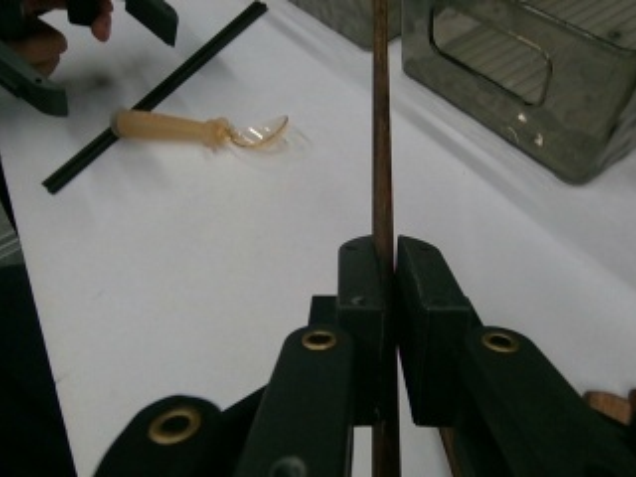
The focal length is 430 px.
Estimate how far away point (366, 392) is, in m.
0.075
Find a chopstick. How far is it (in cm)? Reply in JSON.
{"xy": [74, 165], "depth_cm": 28.9}
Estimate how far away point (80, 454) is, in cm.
17.9
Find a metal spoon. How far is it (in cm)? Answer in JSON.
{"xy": [142, 124], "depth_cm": 28.6}
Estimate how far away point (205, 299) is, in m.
0.217
